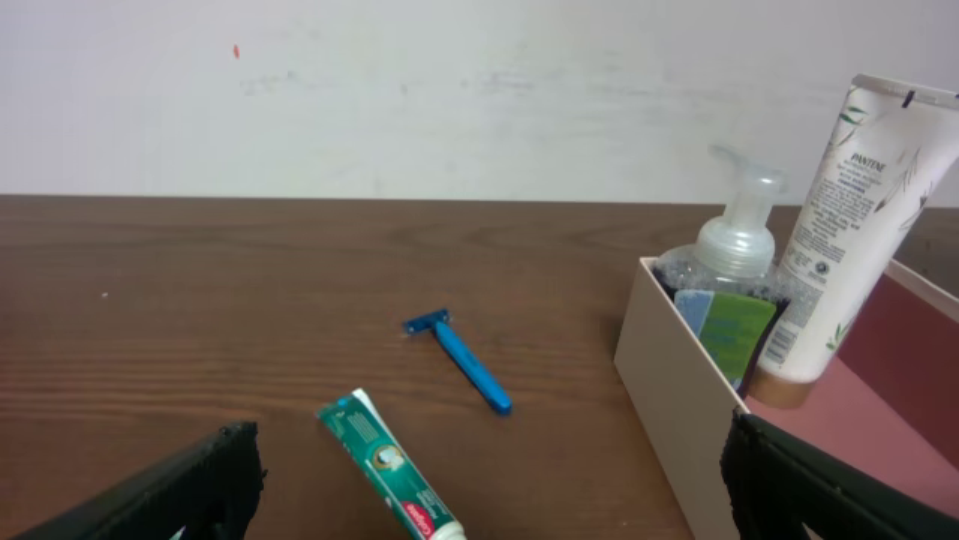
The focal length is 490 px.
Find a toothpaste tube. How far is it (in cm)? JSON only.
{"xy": [351, 419], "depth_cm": 29.8}
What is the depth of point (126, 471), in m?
0.27
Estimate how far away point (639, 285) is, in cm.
31.9
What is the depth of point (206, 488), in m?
0.08
